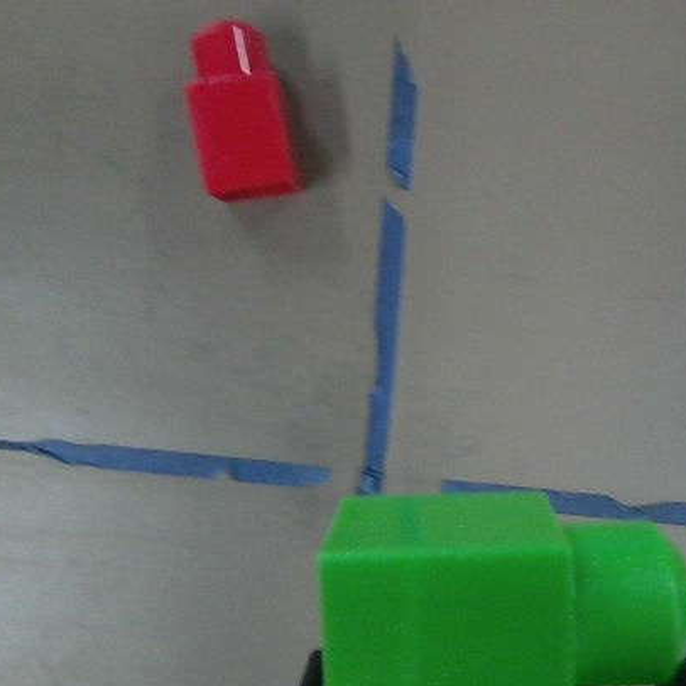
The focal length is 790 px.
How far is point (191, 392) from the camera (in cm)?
31.7
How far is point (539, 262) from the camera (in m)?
0.314
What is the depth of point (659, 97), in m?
0.306
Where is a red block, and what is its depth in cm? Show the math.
Position in the image: (235, 100)
Endpoints: (192, 119), (283, 101)
Apparent span = sqrt((283 - 192)^2 + (119 - 101)^2) = 93 px
True span: about 3.2 cm
Distance = focal length * true span / apparent span = 790 * 3.2 / 93 = 27.2 cm
